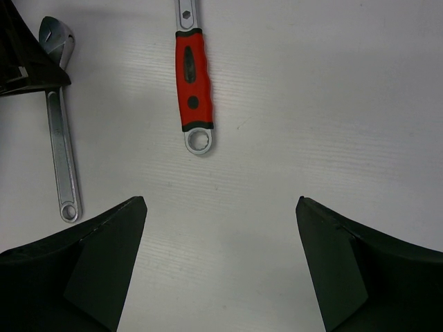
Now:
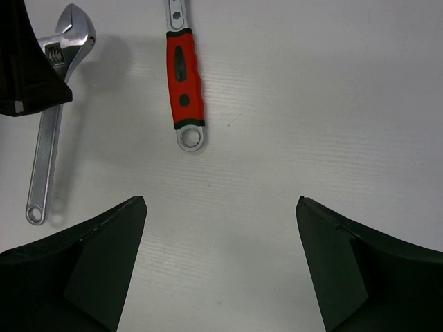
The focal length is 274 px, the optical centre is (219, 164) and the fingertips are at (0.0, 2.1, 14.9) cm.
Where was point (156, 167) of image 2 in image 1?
[164, 169]
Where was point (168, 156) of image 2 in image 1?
[176, 159]
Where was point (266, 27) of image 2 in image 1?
[279, 28]
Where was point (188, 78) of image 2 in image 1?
[197, 79]
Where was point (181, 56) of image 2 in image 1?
[190, 57]
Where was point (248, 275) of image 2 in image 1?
[253, 279]
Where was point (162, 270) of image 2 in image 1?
[167, 273]
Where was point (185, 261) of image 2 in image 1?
[190, 264]
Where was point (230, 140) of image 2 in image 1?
[239, 144]
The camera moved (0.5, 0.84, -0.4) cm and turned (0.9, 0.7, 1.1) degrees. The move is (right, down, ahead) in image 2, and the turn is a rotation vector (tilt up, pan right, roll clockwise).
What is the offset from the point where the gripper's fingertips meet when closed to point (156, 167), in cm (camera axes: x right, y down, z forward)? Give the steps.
Match in image 1: (164, 169)
Lens distortion: small
With the camera's turn undone = (164, 169) rotated by (-0.9, -0.7, -1.1) degrees = (161, 174)
Disparity in y = 174 - 167 = 7 px, too small to triangulate
Depth by eye ≈ 30.8 cm
Right of the camera = (x - centre x) × depth / focal length = (156 - 219) × 30.8 / 274 = -7.1 cm
Down from the camera = (y - centre y) × depth / focal length = (167 - 164) × 30.8 / 274 = 0.3 cm
From the fingertips = (right, down, depth) - fingertips = (-7.1, 0.3, 30.8) - (0.0, 2.1, 14.9) = (-7.1, -1.8, 15.9) cm
If I closed now, would that point be between the fingertips? no
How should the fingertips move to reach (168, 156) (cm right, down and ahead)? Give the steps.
Match in image 1: (176, 159)
Lens distortion: small
With the camera's turn undone = (176, 159) rotated by (-0.9, -0.7, -1.1) degrees = (173, 164)
Disparity in y = 164 - 156 = 8 px, too small to triangulate
Depth by eye ≈ 30.6 cm
Right of the camera = (x - centre x) × depth / focal length = (168 - 219) × 30.6 / 274 = -5.7 cm
Down from the camera = (y - centre y) × depth / focal length = (156 - 164) × 30.6 / 274 = -0.9 cm
From the fingertips = (right, down, depth) - fingertips = (-5.7, -0.9, 30.6) - (0.0, 2.1, 14.9) = (-5.7, -3.0, 15.7) cm
If I closed now, would that point be between the fingertips? no
